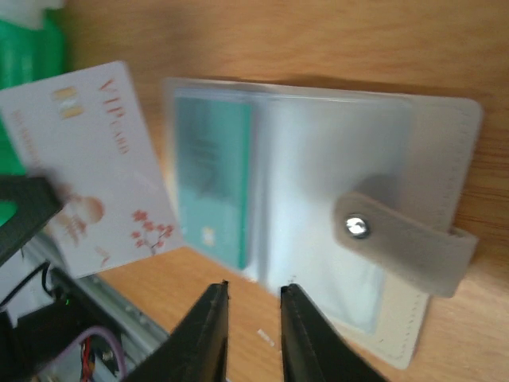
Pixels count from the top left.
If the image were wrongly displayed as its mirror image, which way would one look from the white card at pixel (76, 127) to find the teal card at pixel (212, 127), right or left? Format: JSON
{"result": "left"}
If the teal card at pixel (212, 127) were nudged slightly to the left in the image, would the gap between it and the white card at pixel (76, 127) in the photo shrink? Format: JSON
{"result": "yes"}
